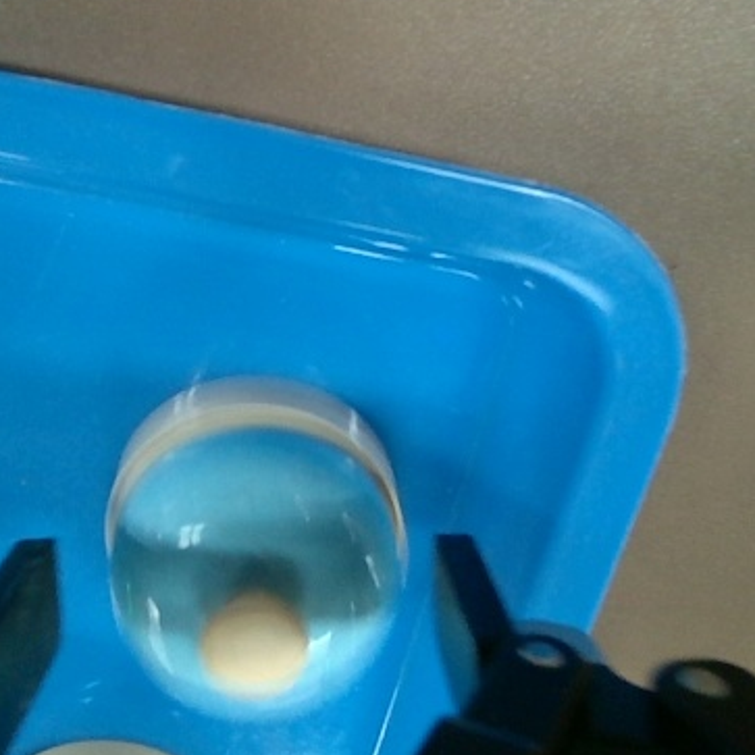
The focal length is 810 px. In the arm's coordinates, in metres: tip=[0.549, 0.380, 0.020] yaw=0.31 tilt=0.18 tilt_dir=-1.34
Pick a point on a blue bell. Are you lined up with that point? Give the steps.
Blue bell: pixel (256, 552)
Going straight down, the gripper lands at: (244, 564)
Offset right in the picture ≈ 0.003 m
Offset up in the picture ≈ 0.012 m
Picture right, in the arm's axes = (cos(yaw), sin(yaw)) = (cos(0.31), sin(0.31)) = (0.952, 0.305)
Picture up, in the arm's axes = (-sin(yaw), cos(yaw)) = (-0.305, 0.952)
Move = offset right × picture right + offset up × picture up = 0.003 × (0.952, 0.305) + 0.012 × (-0.305, 0.952) = (-0.001, 0.012) m
Target = tip + move = (0.549, 0.380) + (-0.001, 0.012) = (0.548, 0.392) m
Distance to move = √((-0.001)² + 0.012²) = 0.012 m
Lined up (within 0.02 m)? 0.012 < 0.02, so yes
